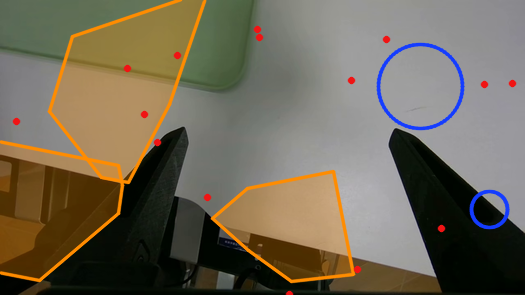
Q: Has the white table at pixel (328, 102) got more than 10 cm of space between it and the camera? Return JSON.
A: {"result": true}
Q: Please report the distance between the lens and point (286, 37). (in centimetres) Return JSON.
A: {"result_cm": 31.0}
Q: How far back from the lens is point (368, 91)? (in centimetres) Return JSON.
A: {"result_cm": 30.5}
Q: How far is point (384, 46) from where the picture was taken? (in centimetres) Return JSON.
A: {"result_cm": 29.8}
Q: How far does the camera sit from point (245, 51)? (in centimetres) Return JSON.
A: {"result_cm": 31.5}
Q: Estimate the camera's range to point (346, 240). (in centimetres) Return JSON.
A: {"result_cm": 32.6}
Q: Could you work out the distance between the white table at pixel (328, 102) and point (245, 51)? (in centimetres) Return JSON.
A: {"result_cm": 11.5}
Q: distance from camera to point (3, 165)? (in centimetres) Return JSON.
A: {"result_cm": 48.8}
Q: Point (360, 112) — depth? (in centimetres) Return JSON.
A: {"result_cm": 30.8}
